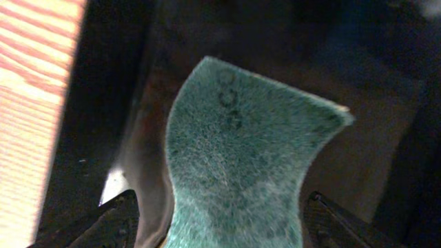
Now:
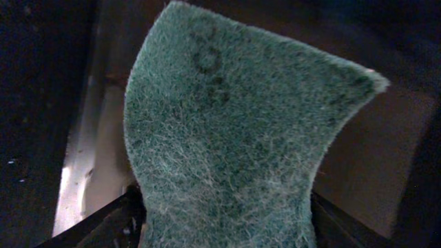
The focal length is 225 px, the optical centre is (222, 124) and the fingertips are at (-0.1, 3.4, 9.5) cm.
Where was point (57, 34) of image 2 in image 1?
[117, 68]
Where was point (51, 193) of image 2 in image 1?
[100, 186]
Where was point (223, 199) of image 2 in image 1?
[234, 195]
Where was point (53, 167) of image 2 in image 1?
[104, 167]
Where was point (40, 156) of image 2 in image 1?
[97, 158]
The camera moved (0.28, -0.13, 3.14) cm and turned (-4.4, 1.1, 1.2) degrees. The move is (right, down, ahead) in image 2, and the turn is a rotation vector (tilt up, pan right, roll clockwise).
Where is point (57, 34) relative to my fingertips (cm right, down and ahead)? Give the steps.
Match in image 1: (117, 68)
Lens distortion: small
Without the rotation = (117, 68) rotated by (4.4, -1.1, -1.2) degrees = (108, 51)
Parallax in x = 108 - 57 = 51 px
Pixels from centre = 108 - 222 = -114 px
Depth = (focal length · move right - pixels from centre · move ahead) / parallax = (225 · 0.28 - (-114) · 3.14) / 51 = (63 - (-357.96)) / 51 = 420.96 / 51 = 8.3 cm
Right of the camera = (x - centre x) · depth / focal length = (57 - 222) · 8.3 / 225 = -6.1 cm
Down from the camera = (y - centre y) · depth / focal length = (34 - 124) · 8.3 / 225 = -3.3 cm
From the fingertips = (right, down, depth) - fingertips = (-6.1, -3.3, 8.3) - (-0.1, 3.4, 9.5) = (-6.0, -6.7, -1.2) cm
Would closing now pinch that exact spot? no
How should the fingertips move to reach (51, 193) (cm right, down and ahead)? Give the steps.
Match in image 1: (100, 186)
Lens distortion: small
Without the rotation = (100, 186) rotated by (4.4, -1.1, -1.2) degrees = (98, 171)
Parallax in x = 98 - 51 = 47 px
Pixels from centre = 98 - 222 = -124 px
Depth = (focal length · move right - pixels from centre · move ahead) / parallax = (225 · 0.28 - (-124) · 3.14) / 47 = (63 - (-389.36)) / 47 = 452.36 / 47 = 9.6 cm
Right of the camera = (x - centre x) · depth / focal length = (51 - 222) · 9.6 / 225 = -7.3 cm
Down from the camera = (y - centre y) · depth / focal length = (193 - 124) · 9.6 / 225 = 2.9 cm
From the fingertips = (right, down, depth) - fingertips = (-7.3, 2.9, 9.6) - (-0.1, 3.4, 9.5) = (-7.2, -0.5, 0.1) cm
Would closing now pinch that exact spot? no
